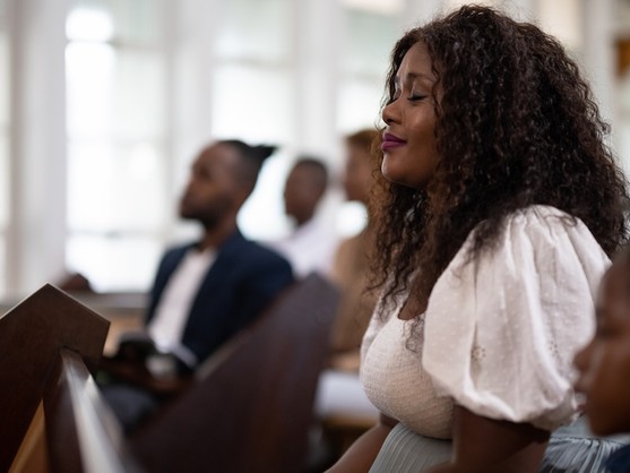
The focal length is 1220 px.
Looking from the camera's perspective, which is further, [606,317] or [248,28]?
[248,28]

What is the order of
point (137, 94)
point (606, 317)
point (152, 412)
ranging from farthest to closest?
1. point (137, 94)
2. point (152, 412)
3. point (606, 317)

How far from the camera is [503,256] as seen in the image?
1.72 metres

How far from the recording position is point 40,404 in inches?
72.8

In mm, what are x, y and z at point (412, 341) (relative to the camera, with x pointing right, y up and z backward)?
(152, -164, -1897)

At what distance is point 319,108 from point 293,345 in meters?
7.05

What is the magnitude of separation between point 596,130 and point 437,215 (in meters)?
0.31

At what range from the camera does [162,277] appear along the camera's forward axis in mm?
5188

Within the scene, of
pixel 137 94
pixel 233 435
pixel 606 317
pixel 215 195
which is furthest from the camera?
pixel 137 94

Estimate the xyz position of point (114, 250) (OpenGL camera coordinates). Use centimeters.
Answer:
(-131, -9, -797)

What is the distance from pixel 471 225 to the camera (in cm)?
182

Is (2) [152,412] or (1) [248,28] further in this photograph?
(1) [248,28]

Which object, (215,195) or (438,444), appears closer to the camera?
(438,444)

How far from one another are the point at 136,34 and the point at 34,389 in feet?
21.4

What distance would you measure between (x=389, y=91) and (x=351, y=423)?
2.56 metres

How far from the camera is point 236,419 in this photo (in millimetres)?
1751

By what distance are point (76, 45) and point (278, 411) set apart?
6231mm

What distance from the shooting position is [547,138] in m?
1.90

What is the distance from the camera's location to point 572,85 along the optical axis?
1.95 meters

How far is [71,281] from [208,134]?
225 cm

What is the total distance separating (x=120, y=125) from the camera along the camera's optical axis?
7992 millimetres

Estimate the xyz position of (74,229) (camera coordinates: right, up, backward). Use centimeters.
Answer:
(-153, 5, -775)

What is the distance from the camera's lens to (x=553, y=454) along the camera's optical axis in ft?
6.30
